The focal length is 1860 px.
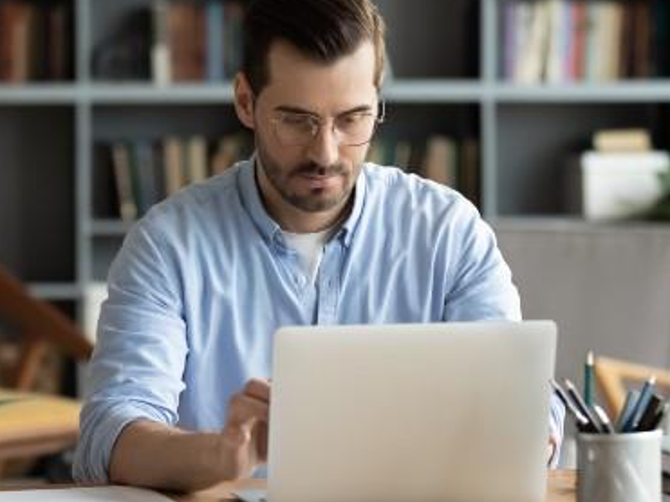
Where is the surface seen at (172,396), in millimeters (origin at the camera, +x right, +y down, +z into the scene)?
(-204, 182, 2327)

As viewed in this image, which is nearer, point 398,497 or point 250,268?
point 398,497

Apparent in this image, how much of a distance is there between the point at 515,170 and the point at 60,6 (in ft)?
4.88

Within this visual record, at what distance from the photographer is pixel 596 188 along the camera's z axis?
18.0 ft

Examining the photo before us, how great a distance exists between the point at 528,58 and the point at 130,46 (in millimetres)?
1181

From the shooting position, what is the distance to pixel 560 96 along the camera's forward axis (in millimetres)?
5413

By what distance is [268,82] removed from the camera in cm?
237

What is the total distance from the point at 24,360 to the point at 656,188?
6.48 feet

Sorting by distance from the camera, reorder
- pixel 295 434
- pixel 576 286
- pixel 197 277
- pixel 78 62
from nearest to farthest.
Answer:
pixel 295 434 → pixel 197 277 → pixel 576 286 → pixel 78 62

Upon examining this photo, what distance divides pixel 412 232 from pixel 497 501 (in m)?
0.70

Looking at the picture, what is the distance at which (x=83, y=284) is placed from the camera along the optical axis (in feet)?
17.5

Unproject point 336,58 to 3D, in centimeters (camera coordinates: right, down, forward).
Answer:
(0, -24, 234)

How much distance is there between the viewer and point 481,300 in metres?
2.52

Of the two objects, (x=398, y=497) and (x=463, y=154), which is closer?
(x=398, y=497)

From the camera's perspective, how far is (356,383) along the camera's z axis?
183 centimetres

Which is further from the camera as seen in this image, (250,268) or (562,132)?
(562,132)

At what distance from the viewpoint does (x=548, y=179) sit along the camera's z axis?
5797 mm

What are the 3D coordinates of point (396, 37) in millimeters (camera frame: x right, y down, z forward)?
(189, -659, 5709)

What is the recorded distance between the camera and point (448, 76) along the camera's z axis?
5.70 meters

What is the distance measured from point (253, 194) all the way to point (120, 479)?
1.73 ft

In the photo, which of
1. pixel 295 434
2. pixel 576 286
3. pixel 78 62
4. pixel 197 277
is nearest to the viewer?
pixel 295 434

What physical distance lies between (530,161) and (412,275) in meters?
3.30

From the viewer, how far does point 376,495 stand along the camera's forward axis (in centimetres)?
188
